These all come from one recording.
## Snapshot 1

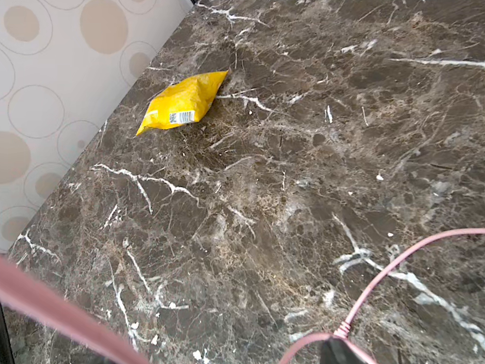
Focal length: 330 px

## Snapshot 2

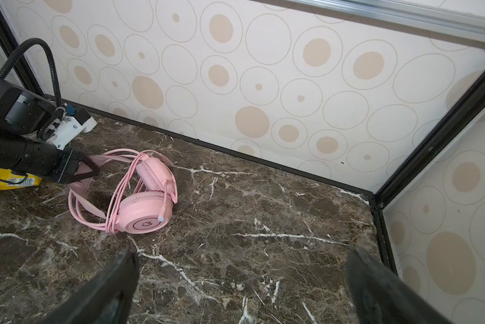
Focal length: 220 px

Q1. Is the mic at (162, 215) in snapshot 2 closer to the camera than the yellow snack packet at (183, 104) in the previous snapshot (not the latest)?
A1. yes

